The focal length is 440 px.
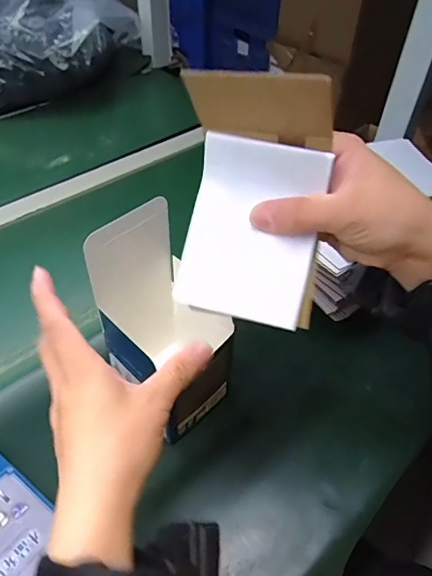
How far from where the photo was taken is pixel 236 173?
0.262m

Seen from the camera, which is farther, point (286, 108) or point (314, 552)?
point (314, 552)

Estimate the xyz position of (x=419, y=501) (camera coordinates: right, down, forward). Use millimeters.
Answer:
(453, 476, 973)

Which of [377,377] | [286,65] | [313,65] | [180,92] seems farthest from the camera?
[286,65]

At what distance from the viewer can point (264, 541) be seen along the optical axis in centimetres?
33.8

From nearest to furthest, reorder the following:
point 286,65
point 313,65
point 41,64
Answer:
point 41,64 < point 313,65 < point 286,65

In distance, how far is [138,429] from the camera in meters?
0.234

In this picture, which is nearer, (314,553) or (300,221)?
(300,221)

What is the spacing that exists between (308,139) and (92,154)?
729mm

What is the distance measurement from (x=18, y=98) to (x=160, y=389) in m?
0.719

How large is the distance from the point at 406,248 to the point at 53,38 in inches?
28.68

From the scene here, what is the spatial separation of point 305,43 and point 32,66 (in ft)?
4.287

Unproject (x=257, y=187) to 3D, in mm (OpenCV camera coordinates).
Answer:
(24, -59, 262)

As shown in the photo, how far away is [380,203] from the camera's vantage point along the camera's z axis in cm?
24.8

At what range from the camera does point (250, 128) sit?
0.251m

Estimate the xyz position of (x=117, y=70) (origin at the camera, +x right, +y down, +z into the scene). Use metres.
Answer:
(-0.208, -0.460, 0.952)

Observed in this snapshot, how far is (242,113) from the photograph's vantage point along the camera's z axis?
0.796 ft

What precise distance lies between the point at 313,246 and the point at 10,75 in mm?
703

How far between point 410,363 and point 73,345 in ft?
1.103

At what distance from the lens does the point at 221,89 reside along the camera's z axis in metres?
0.232

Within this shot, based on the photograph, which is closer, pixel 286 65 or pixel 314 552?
pixel 314 552

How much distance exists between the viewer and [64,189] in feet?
2.083

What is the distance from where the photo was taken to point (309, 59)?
164.7 centimetres
